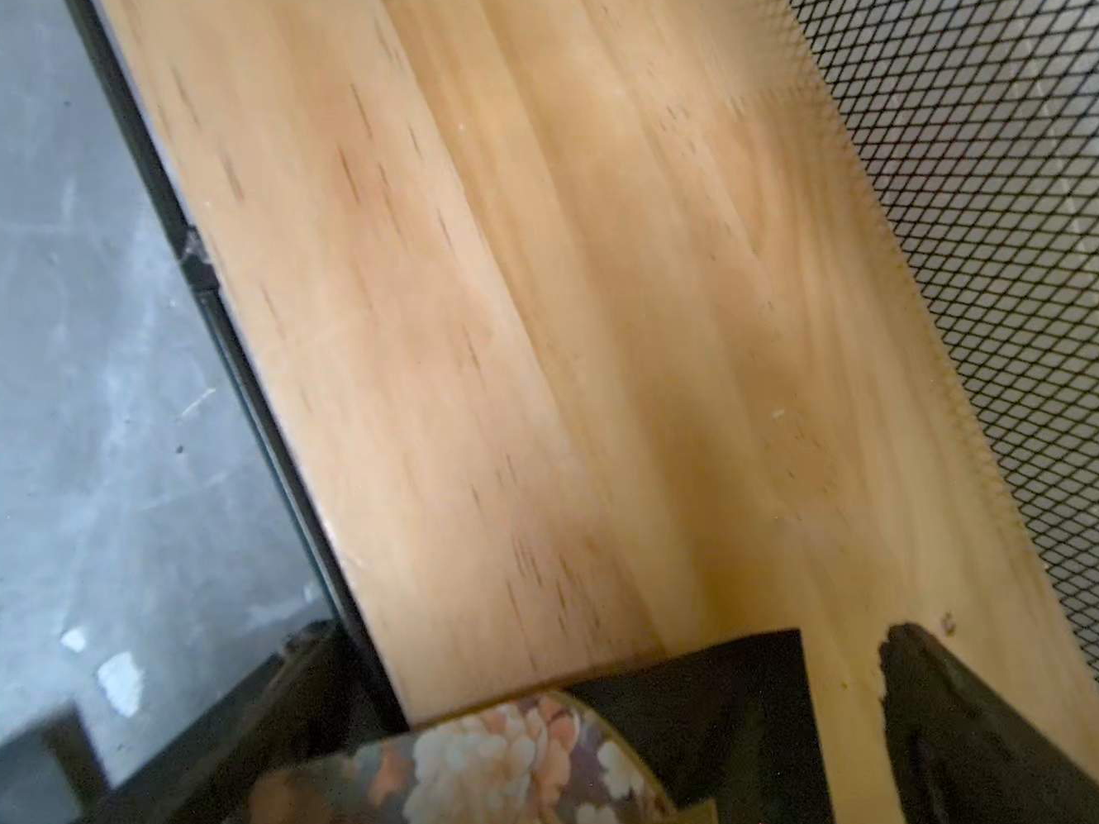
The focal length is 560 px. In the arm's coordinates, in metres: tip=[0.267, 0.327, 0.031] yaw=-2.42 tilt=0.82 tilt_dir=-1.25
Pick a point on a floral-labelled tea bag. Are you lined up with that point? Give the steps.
Floral-labelled tea bag: pixel (481, 772)
Going straight down, the gripper lands at: (584, 649)
Offset right in the image ≈ -0.022 m
Offset up in the image ≈ -0.010 m
Image right, in the arm's axes = (cos(yaw), sin(yaw)) = (cos(-2.42), sin(-2.42)) = (-0.751, -0.661)
Image up, in the arm's axes = (-sin(yaw), cos(yaw)) = (0.661, -0.751)
Move = offset right × image right + offset up × image up = -0.022 × (-0.751, -0.661) + (-0.010) × (0.661, -0.751) = (0.010, 0.022) m
Target = tip + move = (0.267, 0.327) + (0.010, 0.022) = (0.277, 0.349) m
Length of the move = √(0.010² + 0.022²) = 0.024 m
Lined up (within 0.02 m)? 0.024 ≥ 0.02, so no
